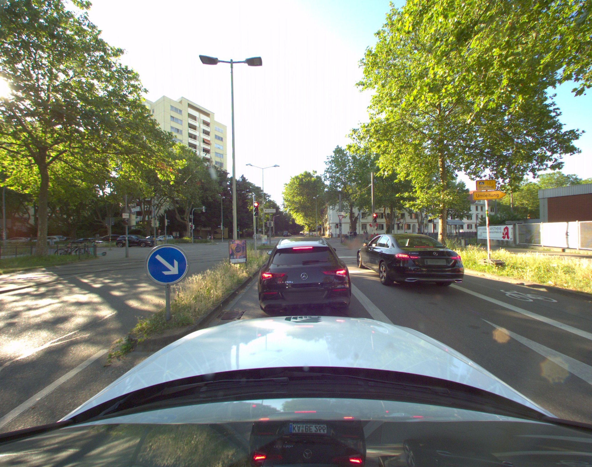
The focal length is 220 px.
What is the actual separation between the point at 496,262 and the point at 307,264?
8.53 metres

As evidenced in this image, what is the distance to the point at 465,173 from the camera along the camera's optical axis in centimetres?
1756

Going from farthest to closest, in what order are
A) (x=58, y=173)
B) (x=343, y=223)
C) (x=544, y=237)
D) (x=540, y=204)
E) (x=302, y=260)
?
(x=343, y=223)
(x=540, y=204)
(x=58, y=173)
(x=544, y=237)
(x=302, y=260)

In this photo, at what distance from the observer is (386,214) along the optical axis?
58.6 metres

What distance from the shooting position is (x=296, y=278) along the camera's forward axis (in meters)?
3.72

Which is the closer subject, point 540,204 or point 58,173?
point 58,173

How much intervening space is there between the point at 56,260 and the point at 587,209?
128 feet

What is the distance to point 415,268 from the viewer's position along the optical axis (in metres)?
5.33

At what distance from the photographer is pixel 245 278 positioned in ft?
22.9

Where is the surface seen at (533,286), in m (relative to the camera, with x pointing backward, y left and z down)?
(-6.13, -6.45, 1.48)

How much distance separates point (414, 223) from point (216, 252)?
57.2m

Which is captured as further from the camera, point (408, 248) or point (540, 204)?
point (540, 204)

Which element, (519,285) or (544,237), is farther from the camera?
(544,237)

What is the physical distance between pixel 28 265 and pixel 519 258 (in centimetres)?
2421

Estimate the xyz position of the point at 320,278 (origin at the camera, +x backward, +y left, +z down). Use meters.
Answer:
(-3.64, -0.34, 0.76)

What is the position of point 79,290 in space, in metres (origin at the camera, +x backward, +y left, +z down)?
(-6.68, 6.65, 1.73)

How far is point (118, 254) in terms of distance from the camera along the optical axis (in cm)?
1846

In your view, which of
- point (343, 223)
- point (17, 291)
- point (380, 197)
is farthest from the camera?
point (343, 223)

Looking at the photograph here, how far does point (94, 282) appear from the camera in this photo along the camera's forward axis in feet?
25.7

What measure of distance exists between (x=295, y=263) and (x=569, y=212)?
2786 centimetres

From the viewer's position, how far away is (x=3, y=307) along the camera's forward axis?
5152mm

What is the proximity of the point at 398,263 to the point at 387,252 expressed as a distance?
573 mm

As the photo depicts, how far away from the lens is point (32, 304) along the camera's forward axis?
212 inches
